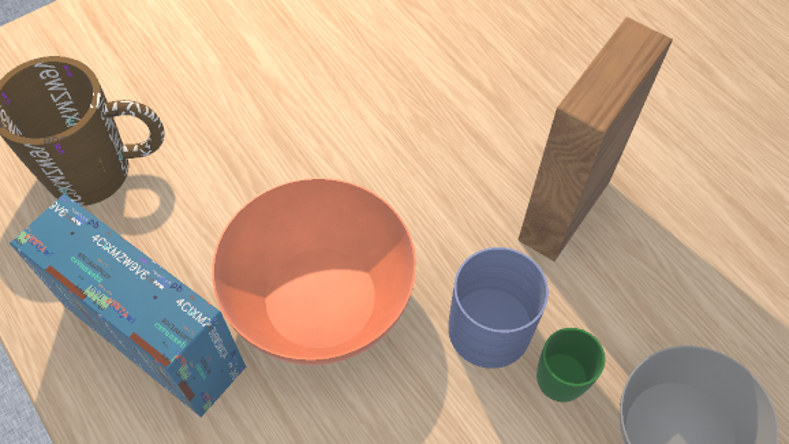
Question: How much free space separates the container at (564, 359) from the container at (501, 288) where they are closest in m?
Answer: 0.009

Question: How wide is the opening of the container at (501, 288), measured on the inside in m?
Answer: 0.053

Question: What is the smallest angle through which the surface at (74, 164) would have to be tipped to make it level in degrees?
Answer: 87

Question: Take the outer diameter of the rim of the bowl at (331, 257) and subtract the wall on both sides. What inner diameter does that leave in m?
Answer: 0.123

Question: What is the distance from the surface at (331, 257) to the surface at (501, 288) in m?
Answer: 0.118

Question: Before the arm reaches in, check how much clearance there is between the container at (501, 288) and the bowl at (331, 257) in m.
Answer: 0.024

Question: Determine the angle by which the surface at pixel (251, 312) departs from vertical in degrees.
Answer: 38

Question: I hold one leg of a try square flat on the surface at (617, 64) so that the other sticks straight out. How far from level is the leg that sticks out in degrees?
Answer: 90

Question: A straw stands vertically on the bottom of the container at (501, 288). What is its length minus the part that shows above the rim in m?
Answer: 0.056

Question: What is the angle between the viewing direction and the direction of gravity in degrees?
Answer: 30

